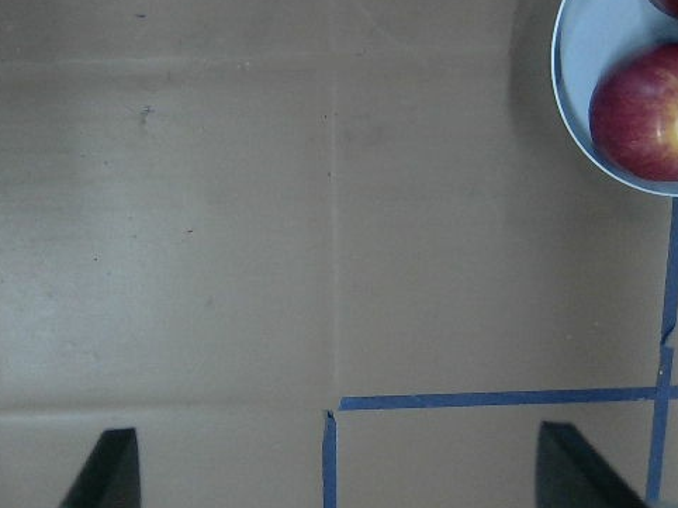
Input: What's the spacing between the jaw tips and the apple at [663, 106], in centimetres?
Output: I estimate 29.6 cm.
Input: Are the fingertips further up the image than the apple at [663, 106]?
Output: No.
